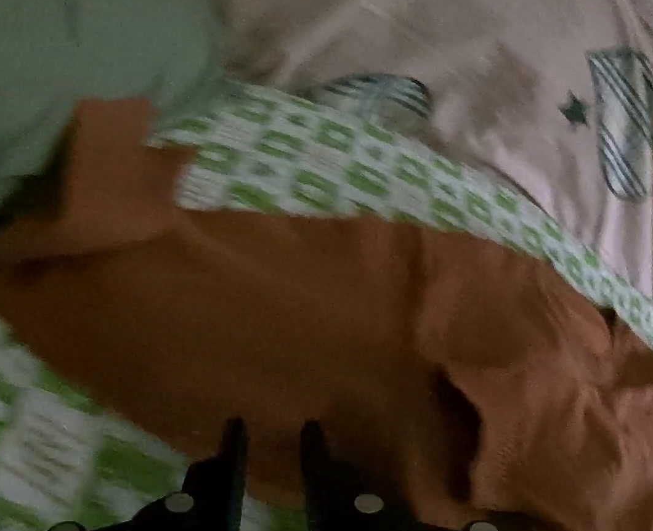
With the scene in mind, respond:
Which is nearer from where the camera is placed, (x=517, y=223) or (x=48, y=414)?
(x=48, y=414)

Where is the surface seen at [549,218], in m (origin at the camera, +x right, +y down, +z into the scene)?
(0.279, -0.069, 0.417)

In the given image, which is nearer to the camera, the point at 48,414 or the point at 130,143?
the point at 48,414

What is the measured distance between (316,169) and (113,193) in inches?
6.35

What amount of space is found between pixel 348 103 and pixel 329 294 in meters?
0.267

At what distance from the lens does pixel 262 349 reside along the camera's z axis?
174 mm

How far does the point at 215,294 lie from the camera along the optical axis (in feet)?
0.613

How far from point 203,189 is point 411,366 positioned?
0.571 feet

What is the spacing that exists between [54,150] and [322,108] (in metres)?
0.262

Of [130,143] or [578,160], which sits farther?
[578,160]

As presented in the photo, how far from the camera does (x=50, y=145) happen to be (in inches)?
7.49

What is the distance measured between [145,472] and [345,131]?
33.4 centimetres

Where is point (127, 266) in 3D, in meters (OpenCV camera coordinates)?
(-0.102, -0.002, 0.179)

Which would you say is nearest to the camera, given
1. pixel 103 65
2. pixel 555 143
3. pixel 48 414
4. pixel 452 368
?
pixel 48 414

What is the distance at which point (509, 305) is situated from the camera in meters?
0.270

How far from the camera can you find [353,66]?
0.359 metres

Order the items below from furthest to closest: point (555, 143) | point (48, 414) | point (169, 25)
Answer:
point (555, 143)
point (169, 25)
point (48, 414)

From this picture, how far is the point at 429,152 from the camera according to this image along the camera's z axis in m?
0.397

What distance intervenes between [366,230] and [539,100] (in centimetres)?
27.6

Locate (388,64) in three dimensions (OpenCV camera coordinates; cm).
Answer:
(6.9, -20.9, 35.3)

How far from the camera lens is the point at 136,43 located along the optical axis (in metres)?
0.238

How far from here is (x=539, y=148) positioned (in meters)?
0.377

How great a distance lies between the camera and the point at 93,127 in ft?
0.651
